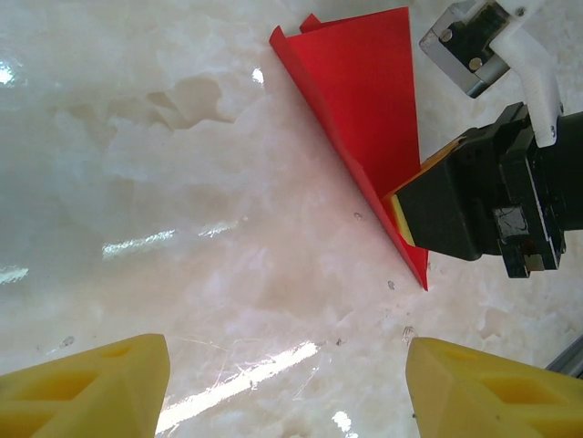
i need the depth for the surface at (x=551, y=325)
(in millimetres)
374 mm
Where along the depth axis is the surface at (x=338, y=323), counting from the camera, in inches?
9.0 in
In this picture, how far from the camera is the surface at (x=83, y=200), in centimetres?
16.0 cm
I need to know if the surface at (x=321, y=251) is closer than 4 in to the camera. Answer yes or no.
No
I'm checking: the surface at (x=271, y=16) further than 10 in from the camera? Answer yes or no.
No
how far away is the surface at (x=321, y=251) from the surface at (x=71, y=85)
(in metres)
0.158 m
